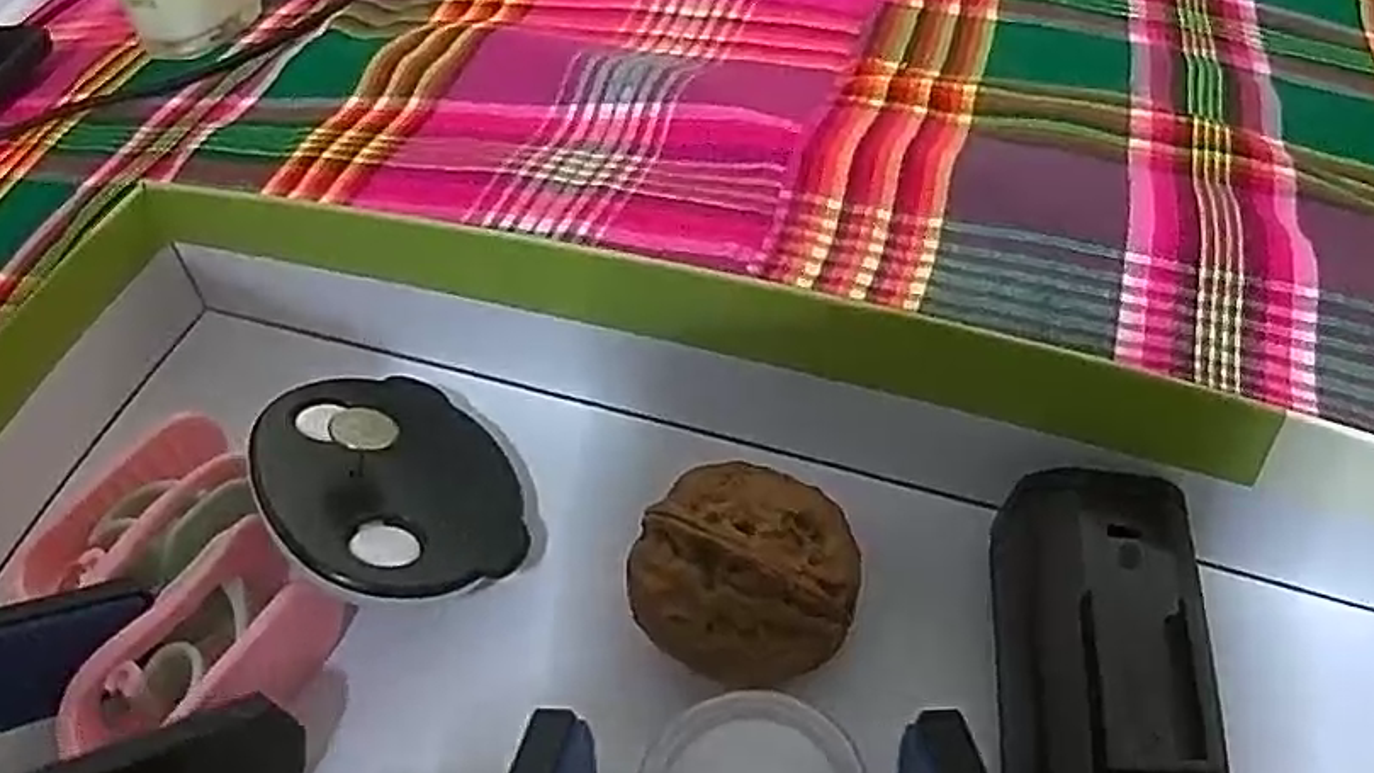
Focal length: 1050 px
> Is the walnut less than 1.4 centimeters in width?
No
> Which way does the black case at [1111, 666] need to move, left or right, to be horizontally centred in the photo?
Left
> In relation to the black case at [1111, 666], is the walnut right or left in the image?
Left
